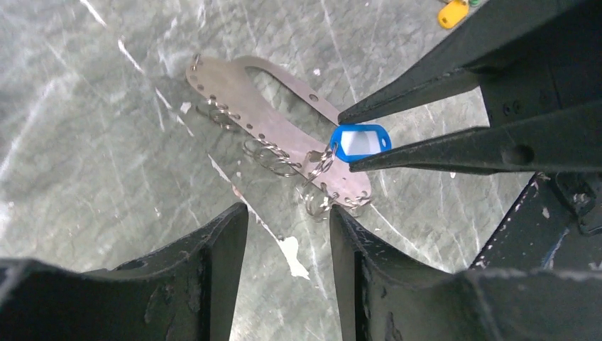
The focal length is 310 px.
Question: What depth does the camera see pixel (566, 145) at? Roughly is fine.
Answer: Pixel (566, 145) lies at roughly 9 centimetres from the camera.

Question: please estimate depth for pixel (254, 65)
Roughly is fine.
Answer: Pixel (254, 65) is at a depth of 24 centimetres.

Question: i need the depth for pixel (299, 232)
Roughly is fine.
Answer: The scene depth at pixel (299, 232) is 23 centimetres.

